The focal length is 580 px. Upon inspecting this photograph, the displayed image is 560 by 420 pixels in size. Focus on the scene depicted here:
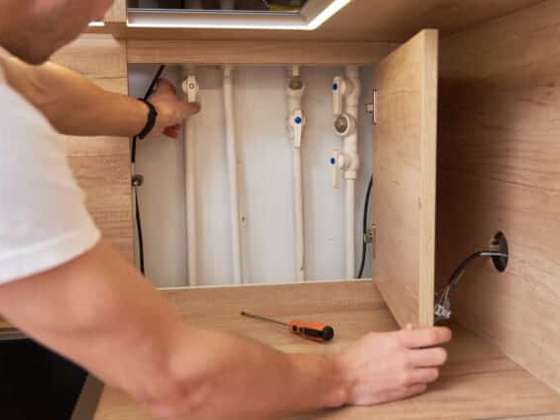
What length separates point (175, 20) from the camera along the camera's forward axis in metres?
1.12

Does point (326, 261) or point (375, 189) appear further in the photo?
point (326, 261)

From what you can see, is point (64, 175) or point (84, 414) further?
point (84, 414)

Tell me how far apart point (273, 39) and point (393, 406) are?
2.81 ft

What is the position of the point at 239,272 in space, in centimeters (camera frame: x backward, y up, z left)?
(-155, -17, 11)

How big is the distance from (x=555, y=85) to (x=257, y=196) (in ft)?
2.77

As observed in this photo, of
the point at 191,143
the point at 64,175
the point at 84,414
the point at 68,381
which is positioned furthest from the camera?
the point at 191,143

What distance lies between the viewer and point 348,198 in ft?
5.08

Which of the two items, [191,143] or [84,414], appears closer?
[84,414]

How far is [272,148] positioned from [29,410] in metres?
0.85

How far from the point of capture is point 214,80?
4.95 feet

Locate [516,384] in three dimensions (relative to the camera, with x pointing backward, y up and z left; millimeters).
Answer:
(-943, -287, -390)

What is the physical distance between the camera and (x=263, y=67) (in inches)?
60.2

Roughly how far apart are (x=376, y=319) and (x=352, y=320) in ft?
0.18

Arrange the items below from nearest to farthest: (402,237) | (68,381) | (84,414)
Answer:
(84,414), (402,237), (68,381)

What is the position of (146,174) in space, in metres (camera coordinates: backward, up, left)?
(-1.52, 0.09, 0.35)

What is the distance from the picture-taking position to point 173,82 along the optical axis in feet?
4.91

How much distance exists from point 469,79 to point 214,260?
2.63 feet

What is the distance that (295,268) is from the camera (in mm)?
1609

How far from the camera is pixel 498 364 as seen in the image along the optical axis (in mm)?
1029

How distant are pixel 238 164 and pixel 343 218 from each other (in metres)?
0.33

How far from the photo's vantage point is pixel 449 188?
1.32m

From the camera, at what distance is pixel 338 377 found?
86 cm
